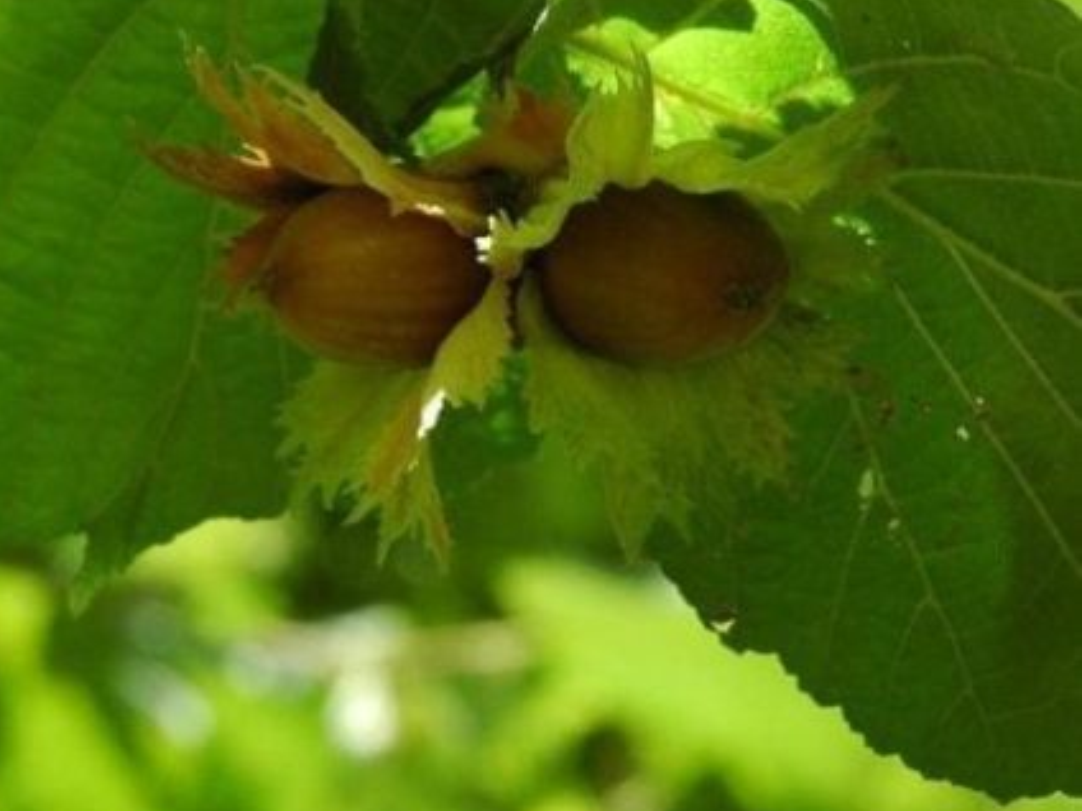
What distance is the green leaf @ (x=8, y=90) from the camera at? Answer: 45 cm
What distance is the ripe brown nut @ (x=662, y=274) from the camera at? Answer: 37 cm
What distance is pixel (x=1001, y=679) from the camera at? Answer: 41 cm
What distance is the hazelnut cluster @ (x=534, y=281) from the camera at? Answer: 38 cm
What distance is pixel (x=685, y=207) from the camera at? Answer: 38 cm
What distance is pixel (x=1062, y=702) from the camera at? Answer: 41 cm
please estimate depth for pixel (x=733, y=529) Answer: 40 cm
